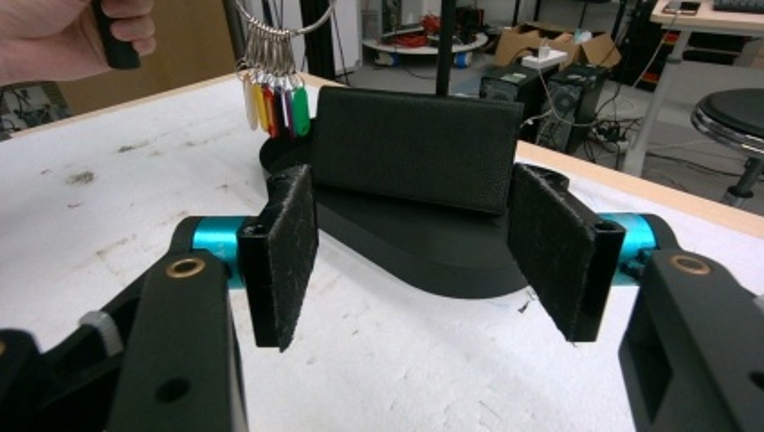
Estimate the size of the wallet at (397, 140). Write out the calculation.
True span ≈ 18.2 cm
Edge pixels: (315, 127), (512, 160)
Span in pixels = √((512 − 315)² + (160 − 127)²) = 200 px
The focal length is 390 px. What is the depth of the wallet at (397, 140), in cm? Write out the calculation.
Distance = focal length × true span ÷ span in pixels = 390 × 18.2 ÷ 200 = 35.5 cm
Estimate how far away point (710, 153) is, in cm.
169.0
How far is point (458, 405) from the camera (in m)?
0.208
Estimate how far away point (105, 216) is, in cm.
35.0
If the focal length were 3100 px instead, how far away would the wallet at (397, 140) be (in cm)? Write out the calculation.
Distance = focal length × true span ÷ span in pixels = 3100 × 18.2 ÷ 200 = 282.1 cm
